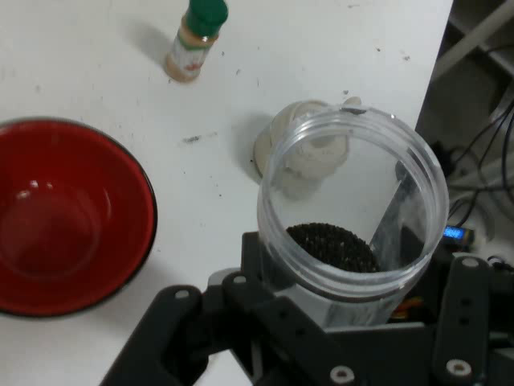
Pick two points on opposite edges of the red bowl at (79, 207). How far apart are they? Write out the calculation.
True size ≈ 14.6 cm
Edge pixels: (78, 123), (78, 310)
Size in pixels = 310 − 123 = 187 px
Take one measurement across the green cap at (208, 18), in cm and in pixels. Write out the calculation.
True size ≈ 3.6 cm
Edge pixels: (186, 18), (226, 18)
Size in pixels = 226 − 186 = 40 px
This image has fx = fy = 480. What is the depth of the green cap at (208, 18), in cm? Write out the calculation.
Depth = focal length × true size ÷ size in pixels = 480 × 3.6 ÷ 40 = 43.2 cm
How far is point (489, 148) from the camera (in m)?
1.524
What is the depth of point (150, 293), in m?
0.428
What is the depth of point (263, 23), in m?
0.590
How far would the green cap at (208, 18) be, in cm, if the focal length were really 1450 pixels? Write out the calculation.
Depth = focal length × true size ÷ size in pixels = 1450 × 3.6 ÷ 40 = 130.5 cm
